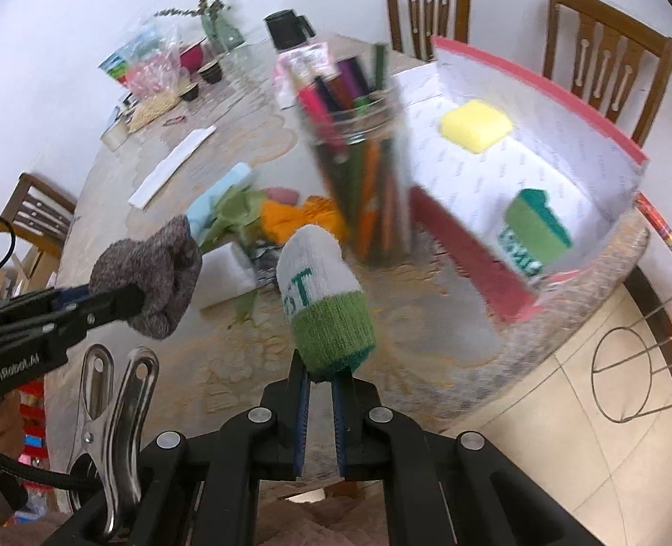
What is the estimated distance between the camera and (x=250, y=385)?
21.2 cm

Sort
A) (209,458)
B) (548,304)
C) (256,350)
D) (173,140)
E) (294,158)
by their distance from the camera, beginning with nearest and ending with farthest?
(209,458), (548,304), (256,350), (294,158), (173,140)

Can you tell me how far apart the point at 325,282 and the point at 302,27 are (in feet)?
2.633

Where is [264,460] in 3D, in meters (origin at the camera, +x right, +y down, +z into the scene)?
(-0.018, 0.049, 0.065)

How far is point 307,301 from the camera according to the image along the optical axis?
0.326 feet

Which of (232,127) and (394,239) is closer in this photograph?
(394,239)

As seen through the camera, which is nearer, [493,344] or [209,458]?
[209,458]

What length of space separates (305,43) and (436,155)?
0.605 meters

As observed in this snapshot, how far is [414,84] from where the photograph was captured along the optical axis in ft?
0.996

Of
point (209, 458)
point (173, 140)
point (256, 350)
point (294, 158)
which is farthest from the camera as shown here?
point (173, 140)

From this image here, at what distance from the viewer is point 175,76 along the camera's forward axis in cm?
59.8

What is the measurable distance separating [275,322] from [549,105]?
317 millimetres

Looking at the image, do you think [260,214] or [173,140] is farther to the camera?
[173,140]

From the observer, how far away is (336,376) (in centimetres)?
9.8

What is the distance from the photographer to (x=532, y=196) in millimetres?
156

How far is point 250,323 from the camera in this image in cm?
23.9

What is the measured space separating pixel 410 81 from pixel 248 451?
384 millimetres

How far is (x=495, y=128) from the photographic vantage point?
9.82 inches

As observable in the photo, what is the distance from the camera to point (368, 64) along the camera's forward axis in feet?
1.423

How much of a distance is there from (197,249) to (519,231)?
0.660 ft

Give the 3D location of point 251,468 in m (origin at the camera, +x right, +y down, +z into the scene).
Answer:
(-0.020, 0.048, 0.059)

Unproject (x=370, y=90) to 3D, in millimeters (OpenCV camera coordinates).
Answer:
(21, -106, 148)

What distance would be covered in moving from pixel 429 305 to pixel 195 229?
0.710 feet
